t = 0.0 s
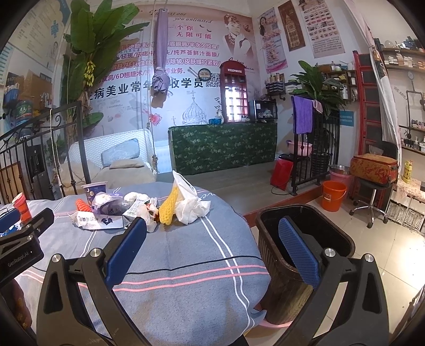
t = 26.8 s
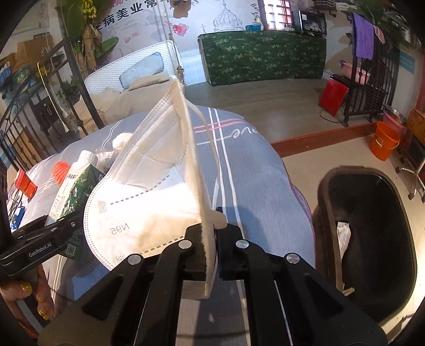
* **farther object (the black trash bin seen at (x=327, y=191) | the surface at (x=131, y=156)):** the black trash bin seen at (x=327, y=191)
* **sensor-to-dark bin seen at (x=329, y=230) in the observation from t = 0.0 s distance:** 0.34 m
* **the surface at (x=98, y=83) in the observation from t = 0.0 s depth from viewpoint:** 1.86 m
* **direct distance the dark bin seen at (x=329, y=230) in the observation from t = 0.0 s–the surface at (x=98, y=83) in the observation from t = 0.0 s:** 3.10 m
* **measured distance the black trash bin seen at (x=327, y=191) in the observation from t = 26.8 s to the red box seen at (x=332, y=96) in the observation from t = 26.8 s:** 1.40 m
